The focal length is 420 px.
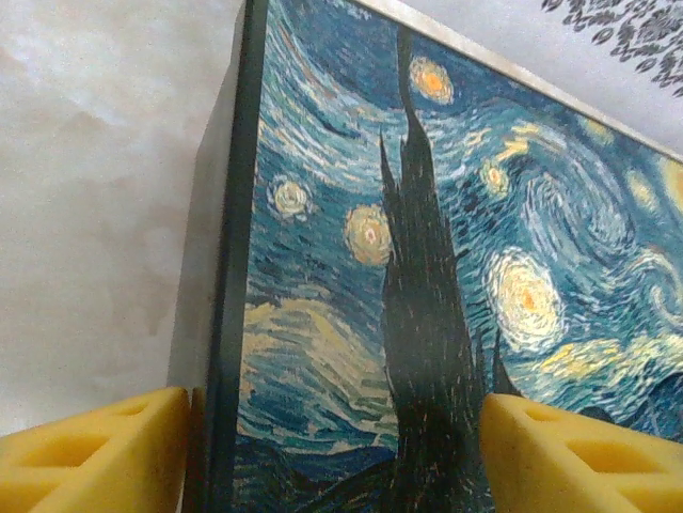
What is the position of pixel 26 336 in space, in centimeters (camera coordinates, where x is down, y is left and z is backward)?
(2.5, 10.0, -13.5)

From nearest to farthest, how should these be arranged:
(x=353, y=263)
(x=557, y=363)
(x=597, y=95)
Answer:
(x=353, y=263) < (x=557, y=363) < (x=597, y=95)

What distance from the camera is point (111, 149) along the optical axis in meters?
0.166

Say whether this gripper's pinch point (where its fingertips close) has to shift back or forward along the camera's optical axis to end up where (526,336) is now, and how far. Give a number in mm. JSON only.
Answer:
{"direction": "forward", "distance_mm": 24}

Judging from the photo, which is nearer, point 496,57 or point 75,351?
point 75,351

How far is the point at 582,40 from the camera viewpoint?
1.090 feet

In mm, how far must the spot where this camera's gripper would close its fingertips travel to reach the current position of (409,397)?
16

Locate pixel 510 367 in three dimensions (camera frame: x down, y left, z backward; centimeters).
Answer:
(2.9, -4.7, -11.2)

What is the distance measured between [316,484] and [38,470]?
0.150 feet

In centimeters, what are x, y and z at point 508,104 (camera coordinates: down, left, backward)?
(-5.5, -6.2, -14.8)

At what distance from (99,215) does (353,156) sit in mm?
106

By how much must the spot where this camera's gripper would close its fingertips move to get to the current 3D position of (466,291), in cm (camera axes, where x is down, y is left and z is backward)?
(-2.6, -3.5, -1.8)

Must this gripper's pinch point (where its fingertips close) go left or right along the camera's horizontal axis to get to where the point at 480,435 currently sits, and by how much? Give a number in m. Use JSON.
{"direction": "right", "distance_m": 0.033}

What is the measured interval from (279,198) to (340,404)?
0.046 meters

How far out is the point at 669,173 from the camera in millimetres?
193

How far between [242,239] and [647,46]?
1.337ft

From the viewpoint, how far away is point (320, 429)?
83 mm

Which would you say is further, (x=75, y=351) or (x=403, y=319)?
(x=75, y=351)

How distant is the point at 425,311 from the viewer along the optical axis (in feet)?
0.340

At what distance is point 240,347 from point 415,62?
0.103m

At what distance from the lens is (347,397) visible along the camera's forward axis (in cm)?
8.7

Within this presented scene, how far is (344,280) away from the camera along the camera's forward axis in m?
0.095

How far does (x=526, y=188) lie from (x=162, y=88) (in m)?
0.156

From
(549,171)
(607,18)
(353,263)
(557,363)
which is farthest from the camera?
(607,18)

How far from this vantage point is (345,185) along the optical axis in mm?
104

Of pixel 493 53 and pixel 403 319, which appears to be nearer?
pixel 403 319

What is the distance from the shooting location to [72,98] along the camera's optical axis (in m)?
0.165
